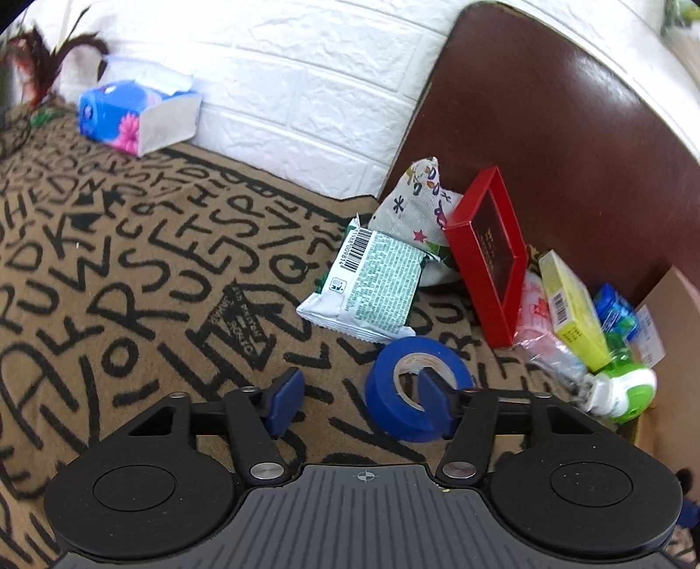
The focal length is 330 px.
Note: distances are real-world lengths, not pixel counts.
The segment joining the spot at pixel 275,92 and the spot at pixel 554,325 has a length of 35.2 cm.
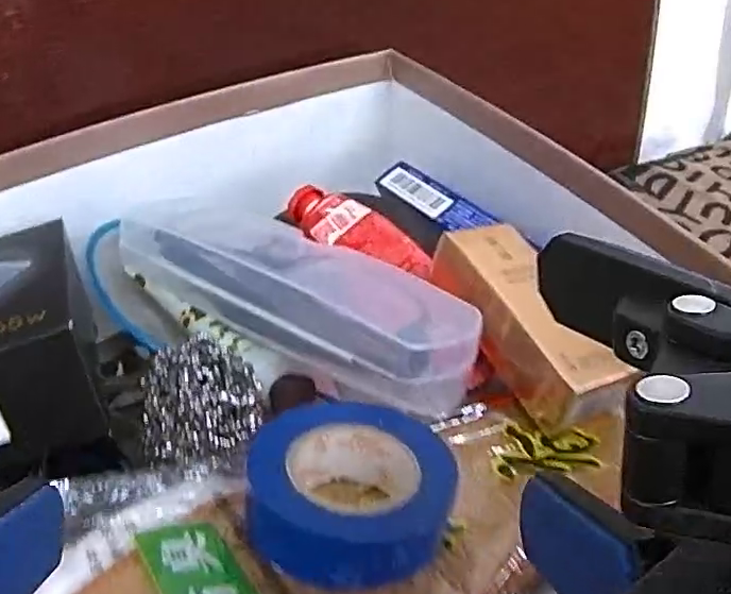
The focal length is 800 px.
The segment joining the spot at pixel 131,383 and the spot at pixel 242,226 has a length of 8.5 cm.
